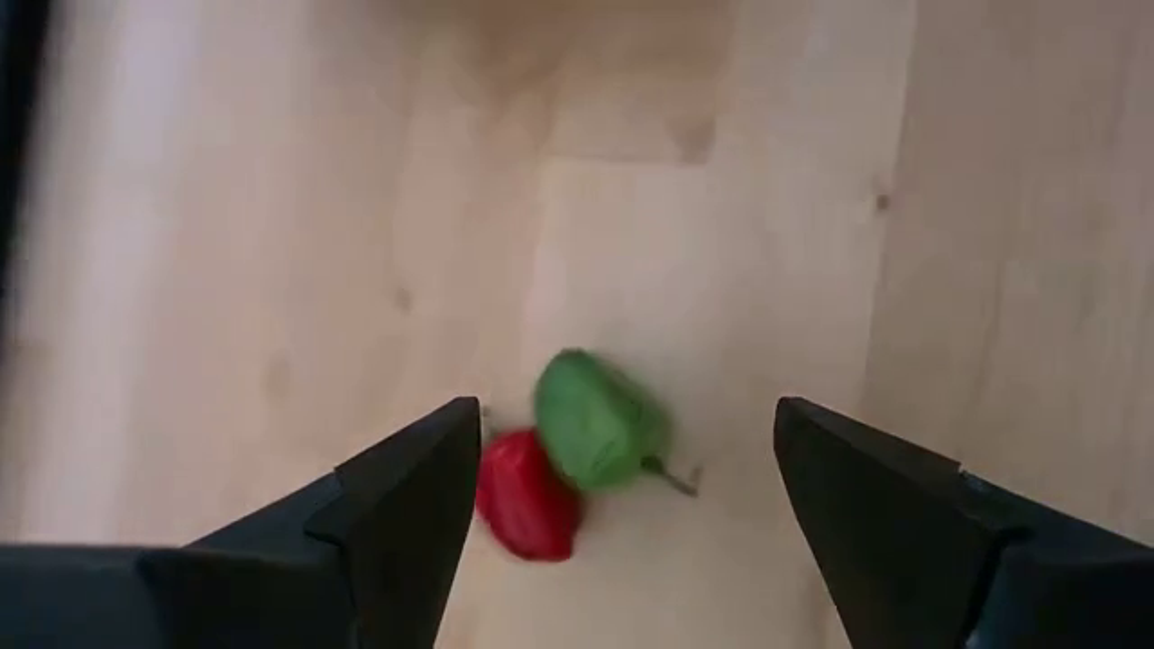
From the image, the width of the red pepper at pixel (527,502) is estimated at 22 millimetres.
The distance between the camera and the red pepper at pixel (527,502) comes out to 146 millimetres.
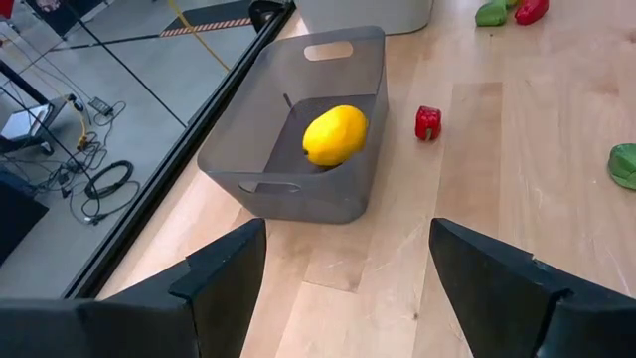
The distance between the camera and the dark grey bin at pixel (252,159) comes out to 342 millimetres.
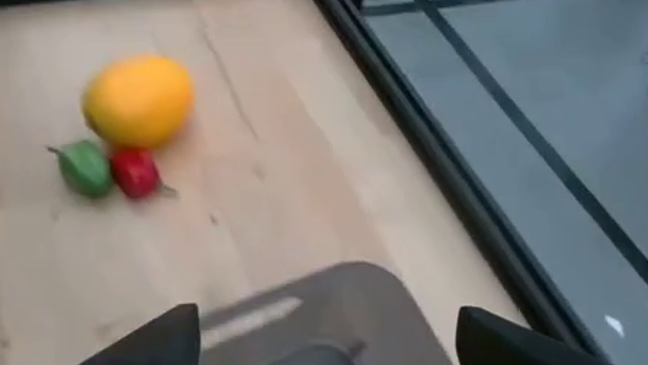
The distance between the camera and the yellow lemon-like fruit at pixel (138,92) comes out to 298 millimetres.
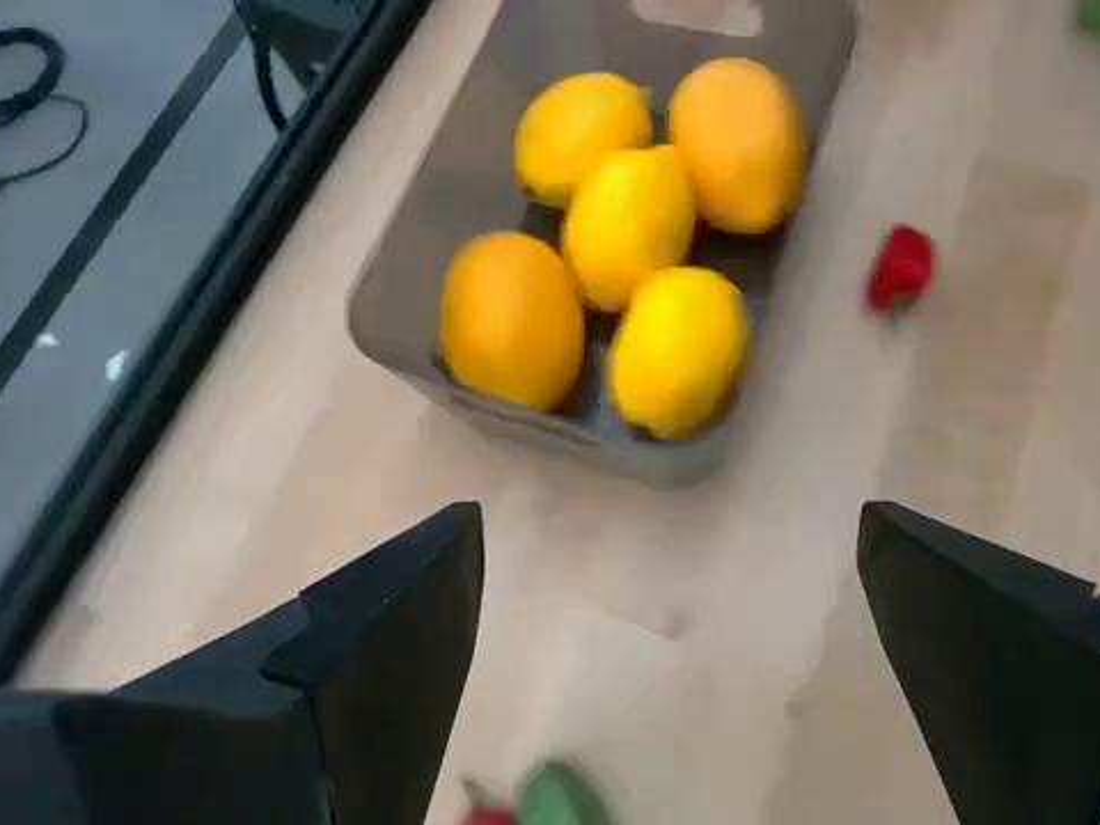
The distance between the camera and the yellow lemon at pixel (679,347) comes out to 268 millimetres.
